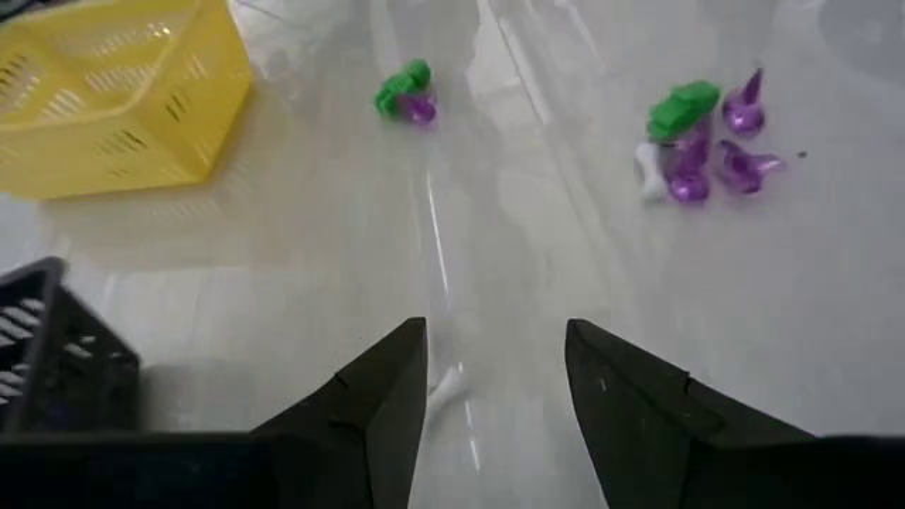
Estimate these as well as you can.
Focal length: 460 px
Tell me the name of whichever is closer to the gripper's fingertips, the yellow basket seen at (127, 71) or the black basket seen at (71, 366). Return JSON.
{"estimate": "black basket"}

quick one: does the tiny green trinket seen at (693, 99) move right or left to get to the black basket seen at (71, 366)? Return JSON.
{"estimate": "left"}

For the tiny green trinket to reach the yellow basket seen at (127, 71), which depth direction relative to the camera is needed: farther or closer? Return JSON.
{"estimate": "farther"}

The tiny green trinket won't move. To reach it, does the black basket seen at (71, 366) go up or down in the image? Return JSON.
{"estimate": "up"}

